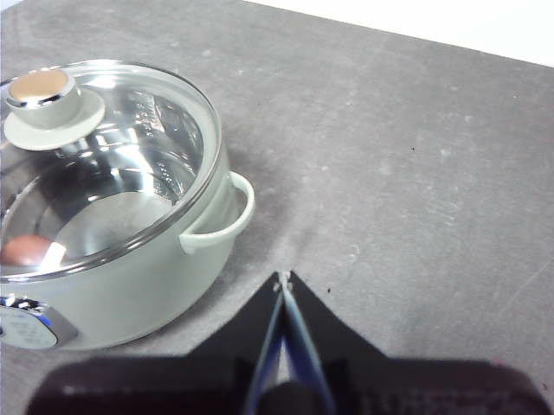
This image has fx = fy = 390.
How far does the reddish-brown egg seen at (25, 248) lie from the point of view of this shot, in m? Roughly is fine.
0.32 m.
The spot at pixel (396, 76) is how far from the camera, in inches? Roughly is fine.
24 in.
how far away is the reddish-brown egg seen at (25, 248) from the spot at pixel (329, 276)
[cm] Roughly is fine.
27 cm.
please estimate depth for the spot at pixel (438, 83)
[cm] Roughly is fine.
60 cm.
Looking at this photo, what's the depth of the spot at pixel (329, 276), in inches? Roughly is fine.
15 in.
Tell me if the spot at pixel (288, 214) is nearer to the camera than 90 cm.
Yes.
